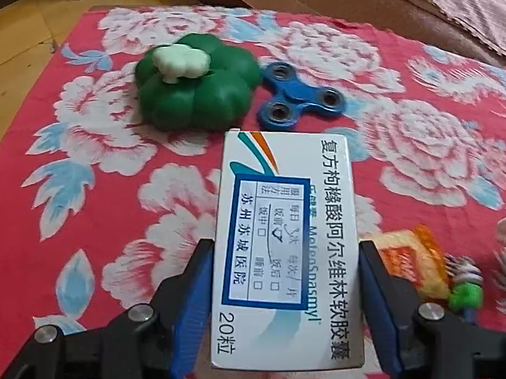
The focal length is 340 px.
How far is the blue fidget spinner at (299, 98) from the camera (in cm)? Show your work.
Physical size: about 5.6 cm
Opposite edges: (273, 95), (345, 104)
Size in the image = sqrt((345 - 273)^2 + (104 - 95)^2) = 73 px
Depth = focal length * physical size / size in the image = 340 * 5.6 / 73 = 26.1 cm
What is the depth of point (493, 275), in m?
0.198
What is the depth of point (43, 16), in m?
1.132
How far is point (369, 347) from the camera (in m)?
0.160
